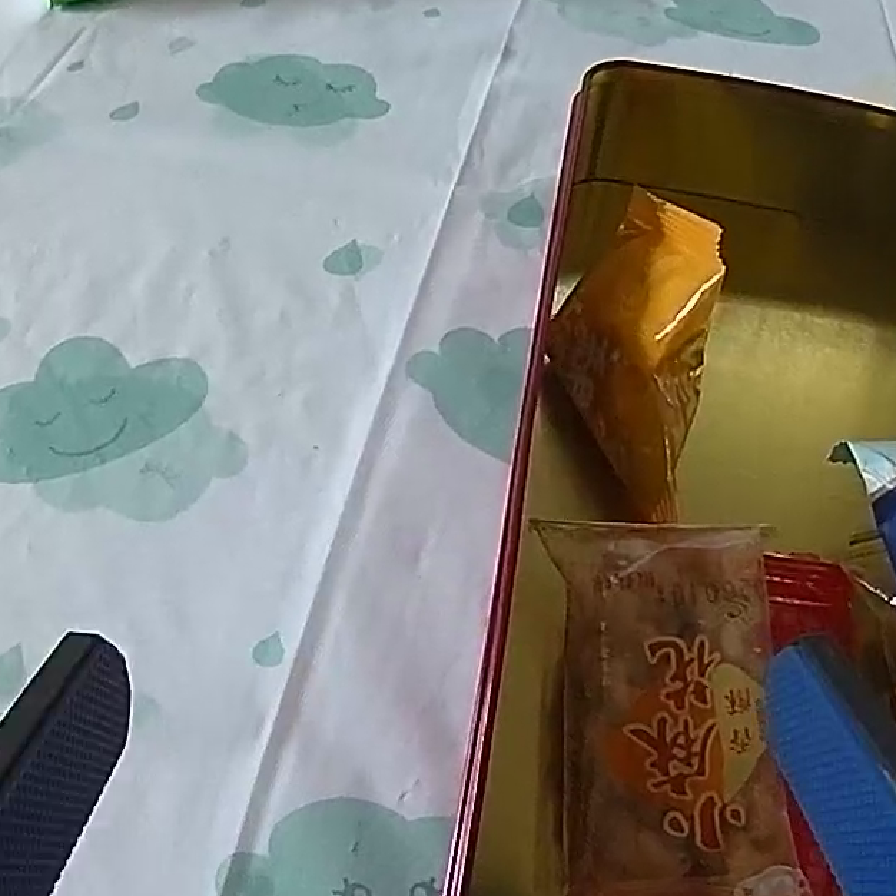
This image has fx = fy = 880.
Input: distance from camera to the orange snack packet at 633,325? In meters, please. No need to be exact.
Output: 0.19 m
